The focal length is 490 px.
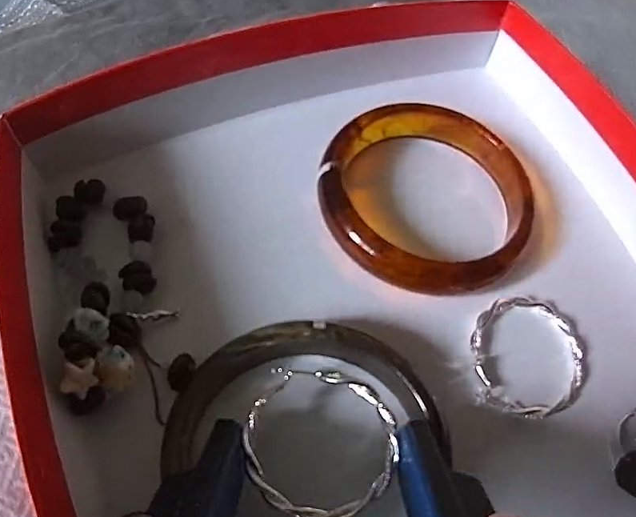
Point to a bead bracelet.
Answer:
[105, 294]

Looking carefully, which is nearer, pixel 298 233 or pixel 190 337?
pixel 190 337

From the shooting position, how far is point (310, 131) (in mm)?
178

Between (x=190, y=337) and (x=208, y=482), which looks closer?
(x=208, y=482)

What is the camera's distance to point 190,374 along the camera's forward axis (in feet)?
0.408

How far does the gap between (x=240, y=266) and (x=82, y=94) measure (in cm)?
8.0

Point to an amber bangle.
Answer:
(425, 199)

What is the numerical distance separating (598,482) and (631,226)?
9.8 cm

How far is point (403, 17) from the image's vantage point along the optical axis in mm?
172

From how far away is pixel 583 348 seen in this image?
14.0cm

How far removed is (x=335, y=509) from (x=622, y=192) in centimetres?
15.2

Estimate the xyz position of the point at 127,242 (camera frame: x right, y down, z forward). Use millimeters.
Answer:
(-60, -6, 148)

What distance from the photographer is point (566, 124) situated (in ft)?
0.582

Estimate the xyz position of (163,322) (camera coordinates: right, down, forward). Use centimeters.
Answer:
(-4.4, 1.8, 13.5)

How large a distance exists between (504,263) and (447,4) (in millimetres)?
108

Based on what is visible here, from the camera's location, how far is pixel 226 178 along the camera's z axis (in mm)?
164

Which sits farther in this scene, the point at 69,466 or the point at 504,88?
the point at 504,88

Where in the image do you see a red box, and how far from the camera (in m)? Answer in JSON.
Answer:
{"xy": [6, 278], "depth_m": 0.106}

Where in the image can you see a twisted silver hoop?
(528, 358)

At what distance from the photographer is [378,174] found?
170 mm

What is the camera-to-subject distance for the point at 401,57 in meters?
0.187
